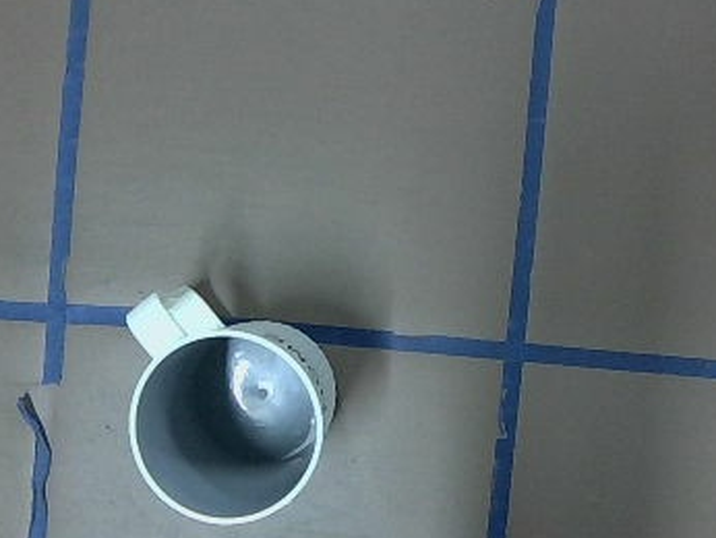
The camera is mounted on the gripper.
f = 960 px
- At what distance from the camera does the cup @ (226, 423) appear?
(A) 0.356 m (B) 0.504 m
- B
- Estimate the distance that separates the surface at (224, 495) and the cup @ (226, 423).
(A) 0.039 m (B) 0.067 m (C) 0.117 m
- B
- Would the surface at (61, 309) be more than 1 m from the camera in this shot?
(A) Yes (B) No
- B
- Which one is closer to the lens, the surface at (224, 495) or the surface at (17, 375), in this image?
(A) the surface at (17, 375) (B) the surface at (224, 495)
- B
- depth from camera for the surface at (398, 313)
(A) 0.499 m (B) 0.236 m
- A
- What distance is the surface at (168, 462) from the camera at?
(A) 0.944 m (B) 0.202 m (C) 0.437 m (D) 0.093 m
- C
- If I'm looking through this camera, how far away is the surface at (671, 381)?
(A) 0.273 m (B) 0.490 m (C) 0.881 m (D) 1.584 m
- B
